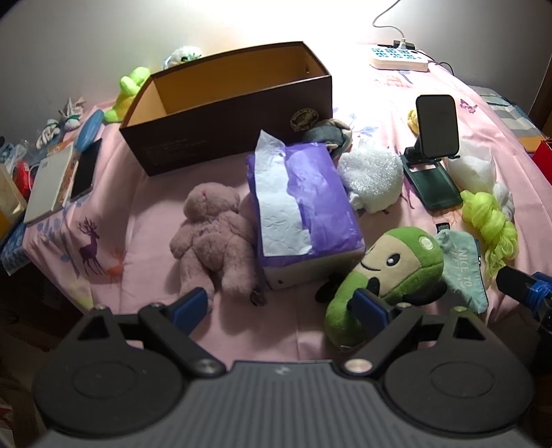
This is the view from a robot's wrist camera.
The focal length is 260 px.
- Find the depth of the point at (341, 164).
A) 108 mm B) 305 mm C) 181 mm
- B) 305 mm
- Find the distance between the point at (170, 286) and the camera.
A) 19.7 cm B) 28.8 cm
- B) 28.8 cm
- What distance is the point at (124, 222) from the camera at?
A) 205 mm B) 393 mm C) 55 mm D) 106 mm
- B) 393 mm
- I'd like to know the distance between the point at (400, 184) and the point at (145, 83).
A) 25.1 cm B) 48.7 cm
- B) 48.7 cm
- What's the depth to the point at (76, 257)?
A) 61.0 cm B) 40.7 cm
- B) 40.7 cm
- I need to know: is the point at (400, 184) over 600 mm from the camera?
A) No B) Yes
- A) No
